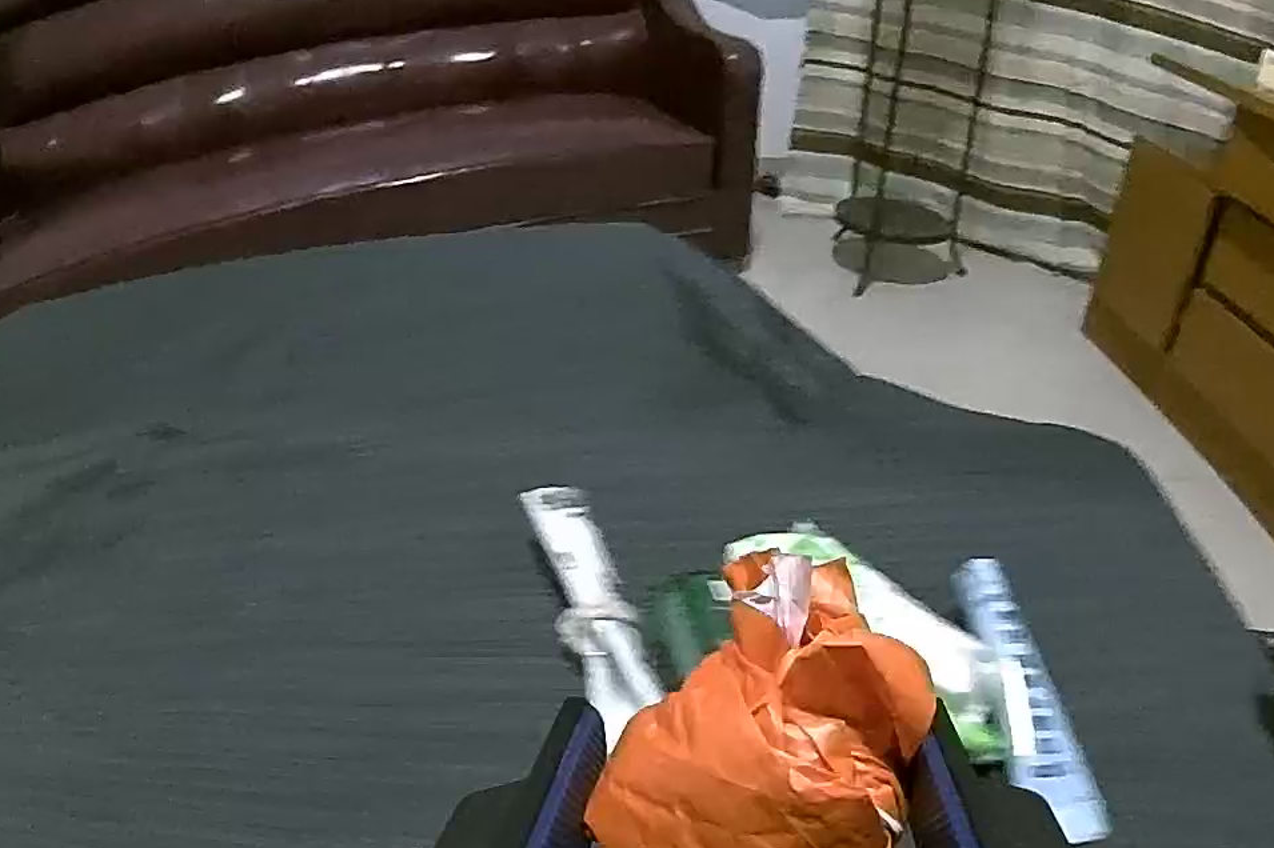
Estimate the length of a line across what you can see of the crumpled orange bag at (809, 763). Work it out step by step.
Real size ≈ 3.4 cm
Opposite edges: (671, 692), (906, 814)
Size in the image = √((906 − 671)² + (814 − 692)²) = 265 px
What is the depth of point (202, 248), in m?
1.17
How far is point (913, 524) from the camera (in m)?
0.27
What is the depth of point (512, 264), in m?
0.44
